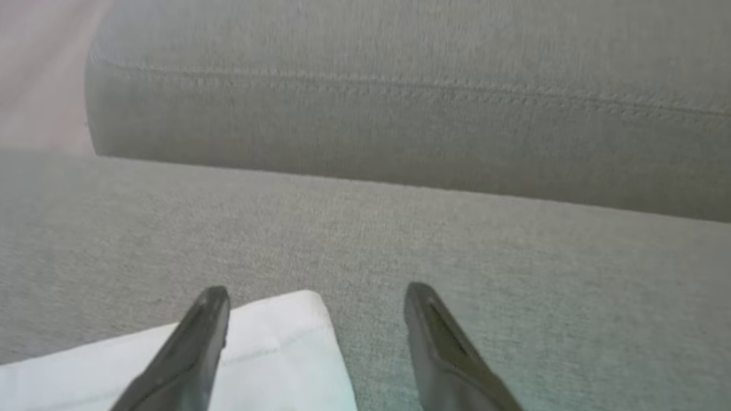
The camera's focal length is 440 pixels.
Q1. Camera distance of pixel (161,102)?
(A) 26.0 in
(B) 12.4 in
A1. B

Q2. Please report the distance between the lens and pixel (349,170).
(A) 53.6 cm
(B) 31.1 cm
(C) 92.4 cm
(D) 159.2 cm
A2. B

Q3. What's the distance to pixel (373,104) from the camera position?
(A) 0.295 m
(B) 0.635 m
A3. A

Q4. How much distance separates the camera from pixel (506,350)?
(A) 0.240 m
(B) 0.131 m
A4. B

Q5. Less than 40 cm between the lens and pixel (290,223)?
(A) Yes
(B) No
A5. A

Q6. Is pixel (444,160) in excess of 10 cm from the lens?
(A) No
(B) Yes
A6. B

